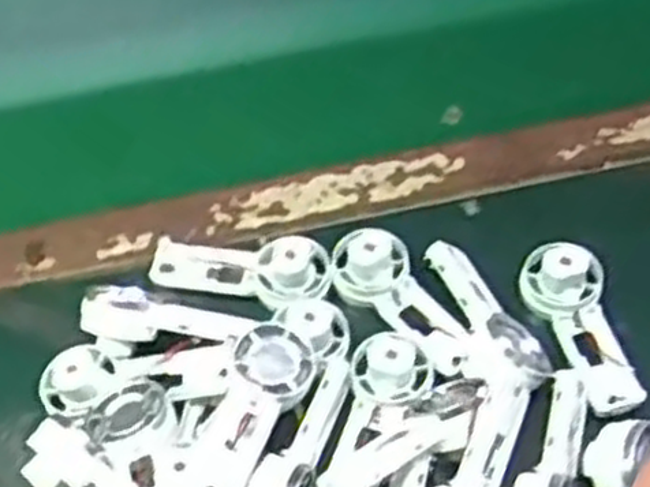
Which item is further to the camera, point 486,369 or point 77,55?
point 77,55

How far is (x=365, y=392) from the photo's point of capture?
19.33 inches

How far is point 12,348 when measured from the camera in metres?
0.53

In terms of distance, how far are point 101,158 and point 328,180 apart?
0.20m

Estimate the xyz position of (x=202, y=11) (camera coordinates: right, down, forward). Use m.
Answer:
(-0.086, -0.163, 0.732)

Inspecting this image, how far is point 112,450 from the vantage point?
1.511ft

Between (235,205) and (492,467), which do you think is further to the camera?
(235,205)

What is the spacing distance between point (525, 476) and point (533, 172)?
0.20m

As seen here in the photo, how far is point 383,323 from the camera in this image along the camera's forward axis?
521 mm

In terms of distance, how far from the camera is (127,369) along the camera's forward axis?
50.5 centimetres

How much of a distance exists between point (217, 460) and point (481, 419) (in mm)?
117

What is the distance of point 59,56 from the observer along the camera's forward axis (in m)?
0.74

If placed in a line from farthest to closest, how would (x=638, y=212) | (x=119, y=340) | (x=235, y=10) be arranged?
(x=235, y=10) → (x=638, y=212) → (x=119, y=340)

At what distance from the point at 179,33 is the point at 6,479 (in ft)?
1.20

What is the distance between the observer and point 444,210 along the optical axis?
565 millimetres

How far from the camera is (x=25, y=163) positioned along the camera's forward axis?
2.272 feet

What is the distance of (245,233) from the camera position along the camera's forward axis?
56.6 centimetres

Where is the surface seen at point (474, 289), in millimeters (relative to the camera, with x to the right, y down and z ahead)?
(74, 23, 512)

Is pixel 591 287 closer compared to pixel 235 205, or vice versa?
pixel 591 287

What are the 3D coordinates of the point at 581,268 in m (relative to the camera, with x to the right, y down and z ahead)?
(0.128, 0.012, 0.515)

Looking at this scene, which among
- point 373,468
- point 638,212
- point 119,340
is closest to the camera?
point 373,468

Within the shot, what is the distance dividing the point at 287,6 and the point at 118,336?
1.038 feet

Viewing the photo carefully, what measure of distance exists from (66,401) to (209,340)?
0.07 metres
